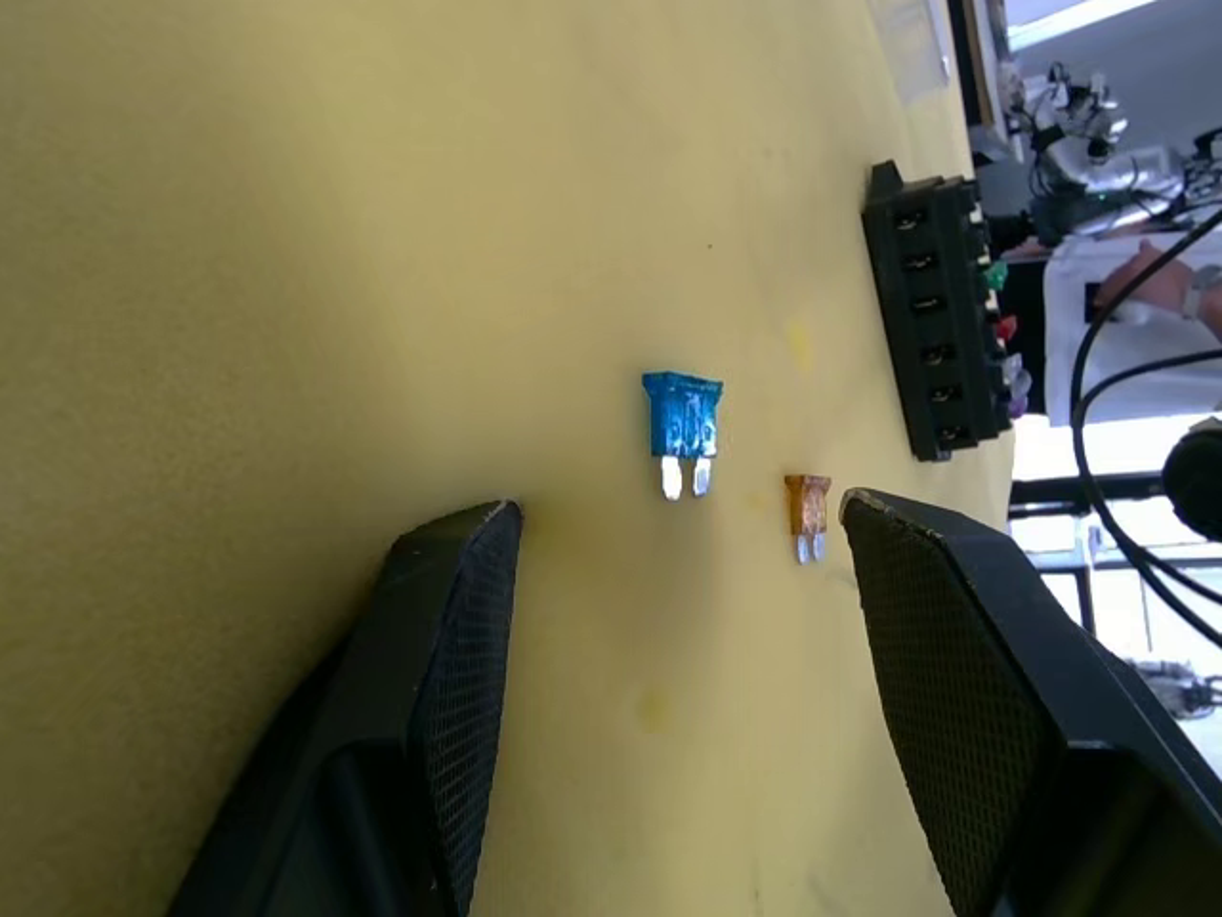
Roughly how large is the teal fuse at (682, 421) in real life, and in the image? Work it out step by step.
Real span ≈ 1.9 cm
Edges: (682, 373), (682, 491)
Span in the image = 491 − 373 = 118 px
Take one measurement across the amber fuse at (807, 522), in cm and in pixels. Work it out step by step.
Real span ≈ 1.9 cm
Edges: (807, 474), (807, 564)
Span in the image = 564 − 474 = 90 px
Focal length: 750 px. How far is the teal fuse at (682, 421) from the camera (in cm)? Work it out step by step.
Depth = focal length × real span ÷ span in the image = 750 × 1.9 ÷ 118 = 12.1 cm
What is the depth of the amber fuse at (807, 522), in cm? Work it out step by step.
Depth = focal length × real span ÷ span in the image = 750 × 1.9 ÷ 90 = 15.8 cm
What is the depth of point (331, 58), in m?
0.081
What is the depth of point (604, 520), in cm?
10.6
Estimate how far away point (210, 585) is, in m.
0.065
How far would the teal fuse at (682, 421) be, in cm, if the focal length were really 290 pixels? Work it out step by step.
Depth = focal length × real span ÷ span in the image = 290 × 1.9 ÷ 118 = 4.7 cm
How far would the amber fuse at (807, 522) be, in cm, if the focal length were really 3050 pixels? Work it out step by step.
Depth = focal length × real span ÷ span in the image = 3050 × 1.9 ÷ 90 = 64.4 cm
